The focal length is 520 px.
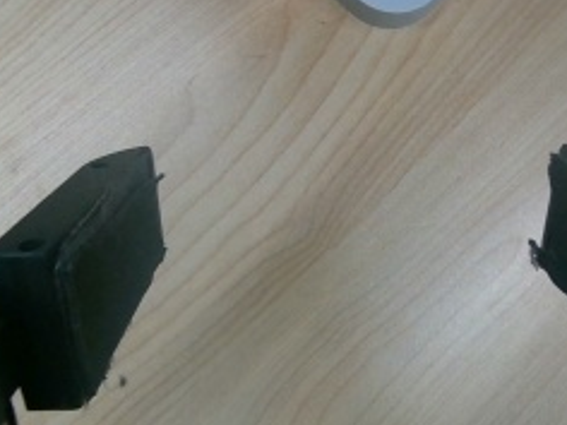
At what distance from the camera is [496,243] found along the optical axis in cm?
19.7

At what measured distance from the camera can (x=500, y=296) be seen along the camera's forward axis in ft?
0.636

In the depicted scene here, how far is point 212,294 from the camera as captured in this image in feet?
0.642

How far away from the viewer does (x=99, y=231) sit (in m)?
0.081

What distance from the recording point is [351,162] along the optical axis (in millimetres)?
202

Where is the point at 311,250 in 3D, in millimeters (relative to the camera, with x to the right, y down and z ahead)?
(11, 14, 197)

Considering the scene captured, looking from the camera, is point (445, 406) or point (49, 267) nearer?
point (49, 267)

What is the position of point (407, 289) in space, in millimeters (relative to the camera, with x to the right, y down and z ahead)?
(47, 29, 195)

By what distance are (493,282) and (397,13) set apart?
11.1 cm

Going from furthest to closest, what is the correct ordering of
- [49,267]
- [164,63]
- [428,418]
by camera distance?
[164,63] → [428,418] → [49,267]

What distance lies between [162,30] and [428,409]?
0.178 metres

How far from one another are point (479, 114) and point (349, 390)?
0.119m

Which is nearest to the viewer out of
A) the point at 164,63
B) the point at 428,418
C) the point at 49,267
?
the point at 49,267

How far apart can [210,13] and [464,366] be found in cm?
17.0

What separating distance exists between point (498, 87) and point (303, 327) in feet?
0.406

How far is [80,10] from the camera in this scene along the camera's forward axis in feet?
0.694

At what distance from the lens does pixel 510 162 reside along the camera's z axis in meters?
0.201

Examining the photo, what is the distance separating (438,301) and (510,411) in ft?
0.155

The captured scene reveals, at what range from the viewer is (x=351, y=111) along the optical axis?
0.205 meters

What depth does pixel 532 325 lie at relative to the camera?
0.192 m

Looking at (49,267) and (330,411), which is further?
(330,411)

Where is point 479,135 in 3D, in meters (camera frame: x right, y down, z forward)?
(0.079, -0.031, 0.203)

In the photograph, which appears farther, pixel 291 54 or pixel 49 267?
pixel 291 54
